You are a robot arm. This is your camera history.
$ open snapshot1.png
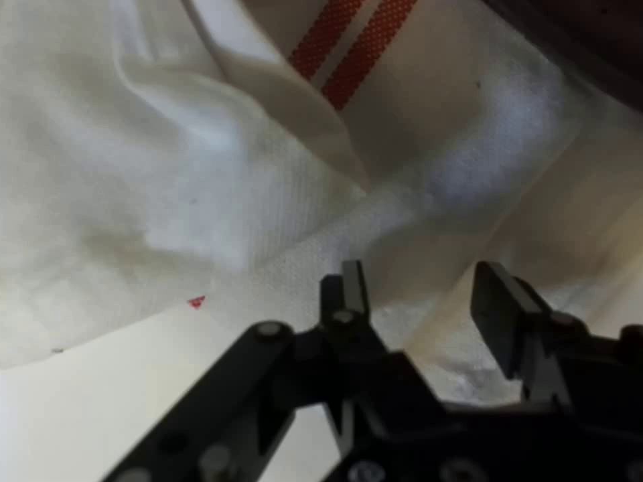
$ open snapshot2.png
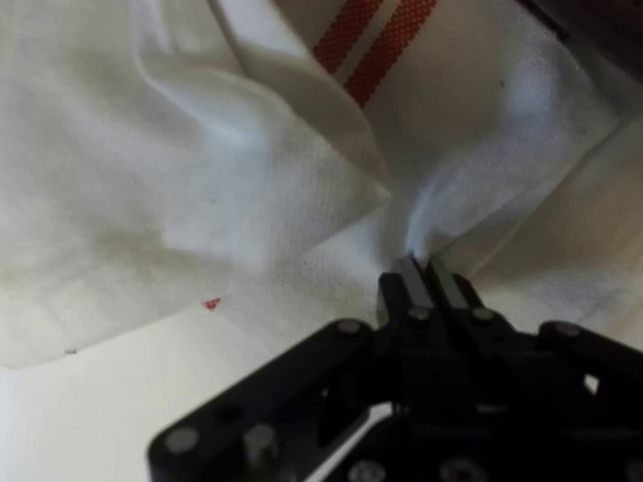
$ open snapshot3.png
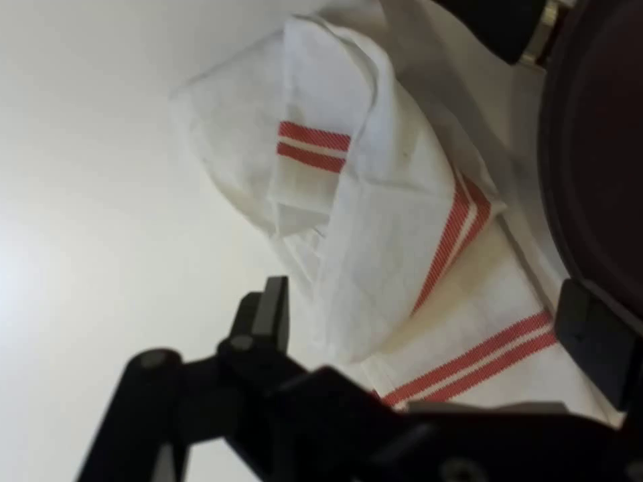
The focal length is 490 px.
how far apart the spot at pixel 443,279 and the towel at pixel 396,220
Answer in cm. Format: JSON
{"result_cm": 6.3}

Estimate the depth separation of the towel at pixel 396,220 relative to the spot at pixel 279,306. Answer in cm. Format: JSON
{"result_cm": 16.1}

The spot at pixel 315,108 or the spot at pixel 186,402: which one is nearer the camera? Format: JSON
{"result": "spot at pixel 186,402"}

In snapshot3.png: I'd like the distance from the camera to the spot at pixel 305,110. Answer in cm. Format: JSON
{"result_cm": 32.6}

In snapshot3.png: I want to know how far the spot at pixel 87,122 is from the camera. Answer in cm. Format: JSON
{"result_cm": 34.1}

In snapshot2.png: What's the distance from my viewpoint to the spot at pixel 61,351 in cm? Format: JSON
{"result_cm": 15.7}

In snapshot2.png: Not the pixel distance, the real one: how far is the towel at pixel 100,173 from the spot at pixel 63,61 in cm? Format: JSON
{"result_cm": 3.3}

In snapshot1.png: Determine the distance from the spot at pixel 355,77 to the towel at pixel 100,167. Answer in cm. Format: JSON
{"result_cm": 8.6}

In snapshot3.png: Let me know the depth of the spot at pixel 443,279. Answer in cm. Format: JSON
{"result_cm": 33.0}

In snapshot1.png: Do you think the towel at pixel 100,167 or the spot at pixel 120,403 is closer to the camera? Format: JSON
{"result": "towel at pixel 100,167"}

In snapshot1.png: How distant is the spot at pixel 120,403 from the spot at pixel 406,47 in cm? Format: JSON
{"result_cm": 17.2}

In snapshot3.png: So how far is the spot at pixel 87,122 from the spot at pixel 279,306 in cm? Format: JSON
{"result_cm": 27.2}

